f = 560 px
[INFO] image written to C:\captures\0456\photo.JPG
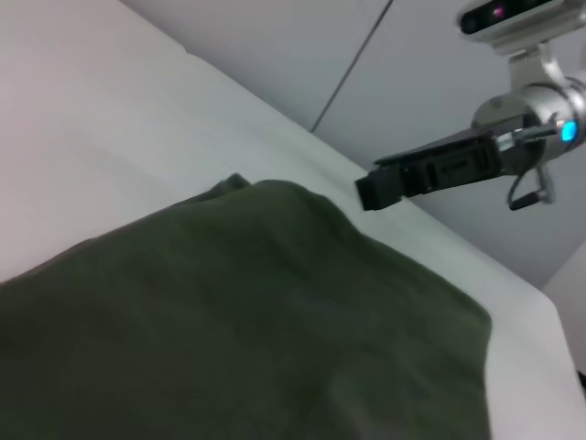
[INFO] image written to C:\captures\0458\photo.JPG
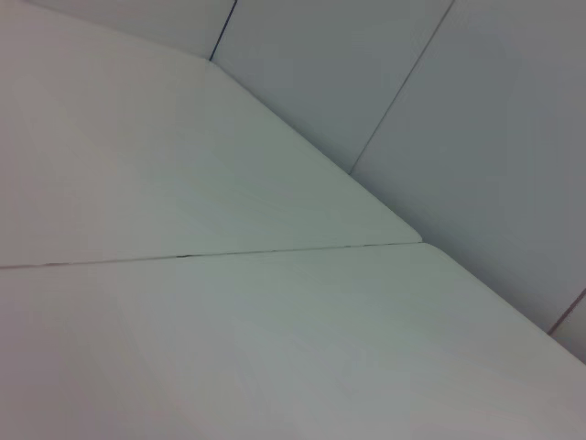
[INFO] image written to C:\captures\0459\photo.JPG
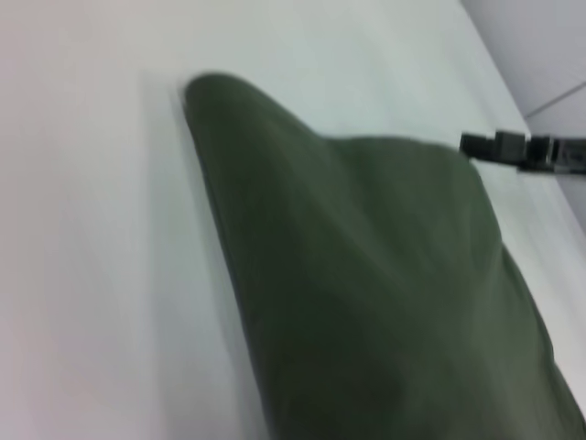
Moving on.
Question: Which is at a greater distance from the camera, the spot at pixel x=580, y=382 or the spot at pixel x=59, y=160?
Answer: the spot at pixel x=580, y=382

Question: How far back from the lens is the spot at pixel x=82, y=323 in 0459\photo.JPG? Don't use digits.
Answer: one hundred eighty-three millimetres

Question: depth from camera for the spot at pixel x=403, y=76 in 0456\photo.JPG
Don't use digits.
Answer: seven hundred seventy-three millimetres

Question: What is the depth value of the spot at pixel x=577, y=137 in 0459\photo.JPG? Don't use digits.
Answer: eight hundred twenty-three millimetres

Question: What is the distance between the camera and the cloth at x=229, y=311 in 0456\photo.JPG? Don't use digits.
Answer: two hundred ninety-six millimetres

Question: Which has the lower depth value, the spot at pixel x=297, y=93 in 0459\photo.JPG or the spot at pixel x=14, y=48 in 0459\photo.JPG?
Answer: the spot at pixel x=14, y=48 in 0459\photo.JPG

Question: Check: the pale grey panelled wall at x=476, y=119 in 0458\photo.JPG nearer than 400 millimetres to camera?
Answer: no

